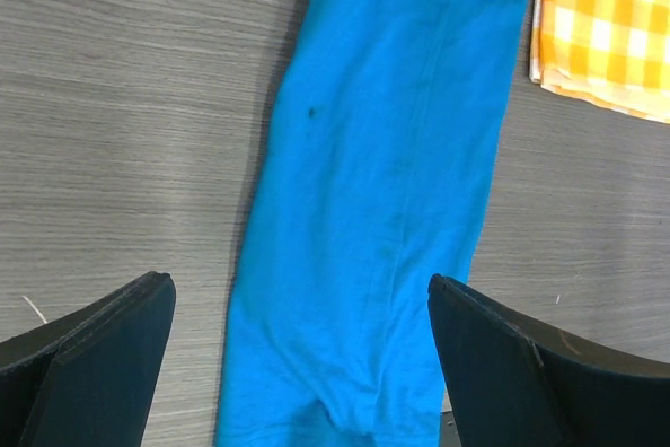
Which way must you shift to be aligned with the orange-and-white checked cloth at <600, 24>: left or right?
To grasp the orange-and-white checked cloth at <600, 24>, the jaws have to slide right.

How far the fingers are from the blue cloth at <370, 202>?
The gap from the gripper tips to the blue cloth at <370, 202> is around 18.4 centimetres.

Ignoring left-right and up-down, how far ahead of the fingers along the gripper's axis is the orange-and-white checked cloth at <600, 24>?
The fingertips would draw level with the orange-and-white checked cloth at <600, 24> after a forward move of 30.5 centimetres.

